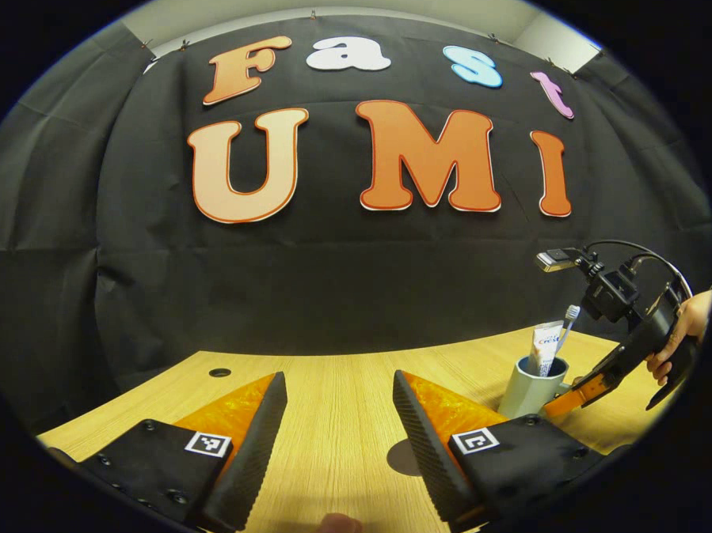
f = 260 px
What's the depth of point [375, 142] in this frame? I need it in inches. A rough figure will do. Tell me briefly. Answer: Maybe 20 in.
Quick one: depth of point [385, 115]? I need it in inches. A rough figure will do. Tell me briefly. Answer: Looks like 20 in.
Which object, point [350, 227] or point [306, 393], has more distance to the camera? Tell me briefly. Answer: Farther: point [350, 227]
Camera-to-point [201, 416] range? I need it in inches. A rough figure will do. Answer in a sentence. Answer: The camera is 3 in from point [201, 416].
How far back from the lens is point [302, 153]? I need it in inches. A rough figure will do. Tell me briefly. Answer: 20 in, roughly.
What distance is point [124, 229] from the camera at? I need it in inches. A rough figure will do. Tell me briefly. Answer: Somewhere near 17 in.
